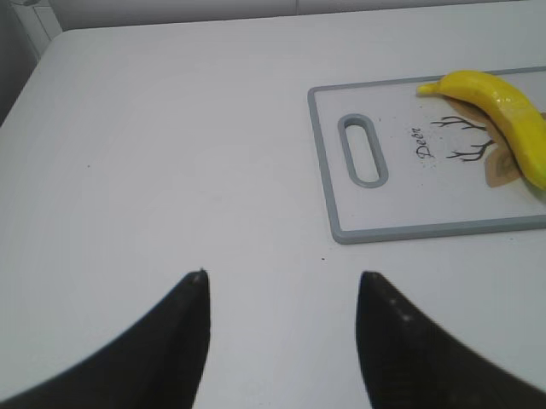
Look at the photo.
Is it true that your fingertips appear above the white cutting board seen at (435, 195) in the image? No.
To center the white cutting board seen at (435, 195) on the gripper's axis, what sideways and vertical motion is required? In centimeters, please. Right 15.3 cm / down 7.4 cm.
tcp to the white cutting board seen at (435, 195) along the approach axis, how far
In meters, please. Around 0.284 m.
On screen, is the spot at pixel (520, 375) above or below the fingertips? Below.
